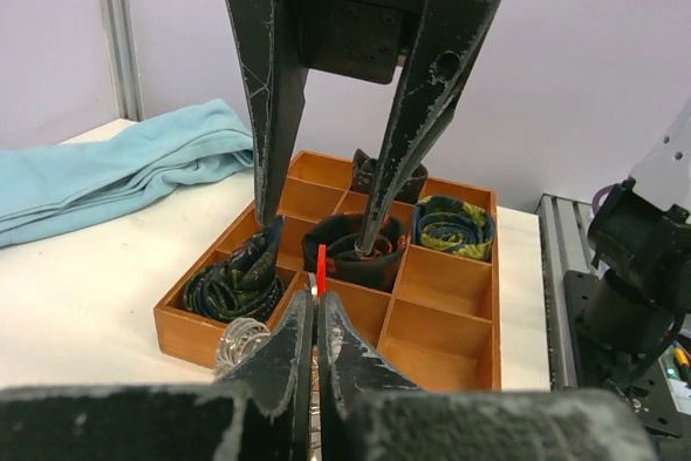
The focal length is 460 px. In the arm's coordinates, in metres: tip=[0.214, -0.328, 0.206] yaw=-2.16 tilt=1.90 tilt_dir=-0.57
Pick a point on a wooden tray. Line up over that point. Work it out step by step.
Wooden tray: at (435, 327)
Where the gripper would land: below the picture
Offset right in the picture ~ 0.109 m
Offset up in the picture ~ 0.172 m
Picture right, in the arm's axes = (cos(yaw), sin(yaw)) = (cos(-2.16), sin(-2.16)) = (-0.556, -0.831)
Picture up, in the arm's axes = (-sin(yaw), cos(yaw)) = (0.831, -0.556)
Move = offset right * picture right + offset up * picture up = 0.109 * (-0.556, -0.831) + 0.172 * (0.831, -0.556) = (0.082, -0.186) m
New position = tip + move = (0.214, -0.328) + (0.082, -0.186) = (0.296, -0.514) m
Distance to move = sqrt(0.082**2 + (-0.186)**2) = 0.203 m
Lined up already (within 0.02 m)? 0.203 >= 0.02, so no
